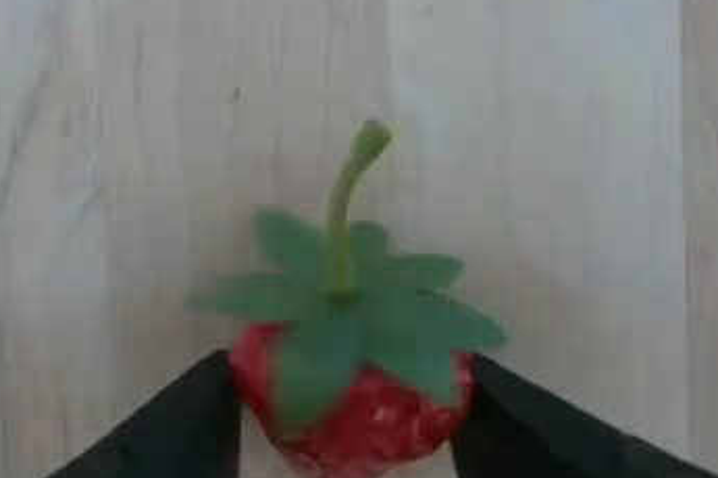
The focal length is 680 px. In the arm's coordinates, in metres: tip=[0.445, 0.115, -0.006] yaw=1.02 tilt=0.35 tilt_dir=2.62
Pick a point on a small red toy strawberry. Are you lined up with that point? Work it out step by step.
Small red toy strawberry: at (350, 397)
Going straight down, the gripper lands at: (350, 385)
Error right in the picture ≈ -0.002 m
Error up in the picture ≈ 0.002 m
Picture right, in the arm's axes = (cos(yaw), sin(yaw)) = (cos(1.02), sin(1.02)) = (0.523, 0.852)
Picture up, in the arm's axes = (-sin(yaw), cos(yaw)) = (-0.852, 0.523)
Move = error right × picture right + error up × picture up = -0.002 × (0.523, 0.852) + 0.002 × (-0.852, 0.523) = (-0.003, -0.001) m
Target = tip + move = (0.445, 0.115) + (-0.003, -0.001) = (0.442, 0.114) m
Length of the move = √((-0.003)² + (-0.001)²) = 0.003 m
Lined up (within 0.02 m)? 0.003 < 0.02, so yes
